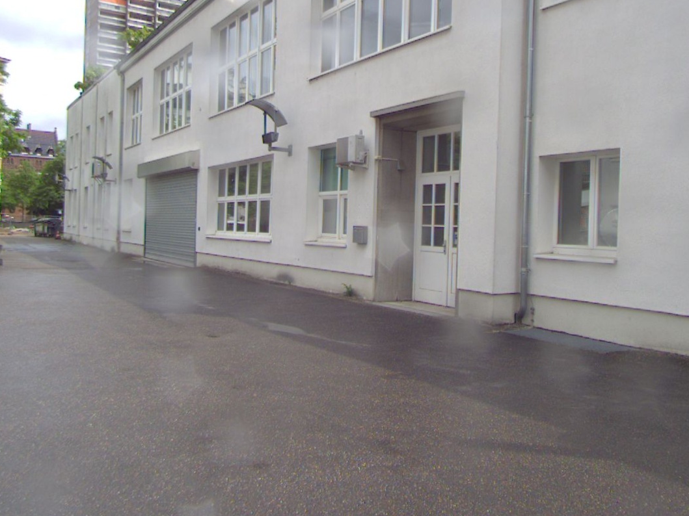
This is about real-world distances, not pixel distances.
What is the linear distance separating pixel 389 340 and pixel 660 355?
555 cm

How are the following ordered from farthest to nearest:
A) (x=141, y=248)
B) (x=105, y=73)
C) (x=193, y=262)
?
1. (x=105, y=73)
2. (x=141, y=248)
3. (x=193, y=262)

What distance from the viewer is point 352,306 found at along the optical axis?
10987 mm

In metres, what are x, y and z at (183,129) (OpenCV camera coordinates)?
(-5.54, -4.25, 21.63)

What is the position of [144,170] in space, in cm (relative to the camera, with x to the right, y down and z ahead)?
(-794, -333, 2482)

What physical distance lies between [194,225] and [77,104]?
2204cm

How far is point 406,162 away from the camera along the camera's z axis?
12.6 meters

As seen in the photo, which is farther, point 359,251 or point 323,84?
point 323,84

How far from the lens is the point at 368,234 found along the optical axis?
12477mm

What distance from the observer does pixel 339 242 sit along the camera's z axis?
1325cm

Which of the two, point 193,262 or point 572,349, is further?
point 193,262

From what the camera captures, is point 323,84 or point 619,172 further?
point 323,84

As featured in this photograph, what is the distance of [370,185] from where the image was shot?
40.7 ft

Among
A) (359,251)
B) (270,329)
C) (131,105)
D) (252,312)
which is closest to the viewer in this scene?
(252,312)

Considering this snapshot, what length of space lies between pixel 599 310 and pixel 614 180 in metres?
1.68

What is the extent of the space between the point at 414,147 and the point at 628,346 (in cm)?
569

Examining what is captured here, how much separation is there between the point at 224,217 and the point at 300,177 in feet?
18.6

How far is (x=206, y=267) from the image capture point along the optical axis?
704 inches

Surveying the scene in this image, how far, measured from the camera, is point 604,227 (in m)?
9.85

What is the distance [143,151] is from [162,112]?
194 centimetres

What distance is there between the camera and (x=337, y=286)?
13.4 meters

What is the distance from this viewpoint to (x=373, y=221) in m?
12.4

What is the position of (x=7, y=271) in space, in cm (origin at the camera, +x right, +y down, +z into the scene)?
(-841, 34, 1558)
